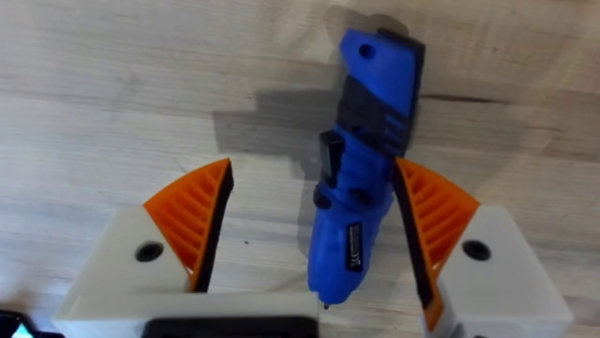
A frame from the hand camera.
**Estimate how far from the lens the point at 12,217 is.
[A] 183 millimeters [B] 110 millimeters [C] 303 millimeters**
C

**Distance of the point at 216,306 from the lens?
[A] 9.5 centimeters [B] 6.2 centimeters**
A

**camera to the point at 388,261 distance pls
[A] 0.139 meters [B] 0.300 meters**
B

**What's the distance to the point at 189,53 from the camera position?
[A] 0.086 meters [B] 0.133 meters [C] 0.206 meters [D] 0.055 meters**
C

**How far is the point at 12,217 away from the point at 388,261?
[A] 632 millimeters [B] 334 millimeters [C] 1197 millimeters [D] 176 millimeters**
B

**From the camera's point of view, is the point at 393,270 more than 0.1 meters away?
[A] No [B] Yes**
B

